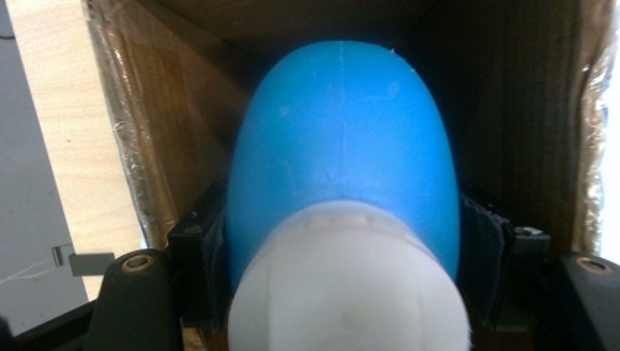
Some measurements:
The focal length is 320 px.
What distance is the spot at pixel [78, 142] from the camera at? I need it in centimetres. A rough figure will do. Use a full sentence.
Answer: The spot at pixel [78, 142] has a depth from the camera of 27 cm.
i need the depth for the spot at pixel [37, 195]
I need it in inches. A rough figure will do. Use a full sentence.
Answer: The camera is separated from the spot at pixel [37, 195] by 41 in.
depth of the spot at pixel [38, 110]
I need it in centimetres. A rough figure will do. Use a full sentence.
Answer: Relative to the camera, the spot at pixel [38, 110] sits at a depth of 27 cm.
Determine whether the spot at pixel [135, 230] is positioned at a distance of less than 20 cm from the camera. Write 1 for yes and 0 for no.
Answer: 0
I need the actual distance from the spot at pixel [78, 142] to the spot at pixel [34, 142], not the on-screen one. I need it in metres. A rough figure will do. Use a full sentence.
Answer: A string stretched from the spot at pixel [78, 142] to the spot at pixel [34, 142] would measure 1.01 m.
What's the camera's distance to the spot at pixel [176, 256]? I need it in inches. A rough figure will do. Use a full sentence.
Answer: The spot at pixel [176, 256] lies at roughly 3 in from the camera.
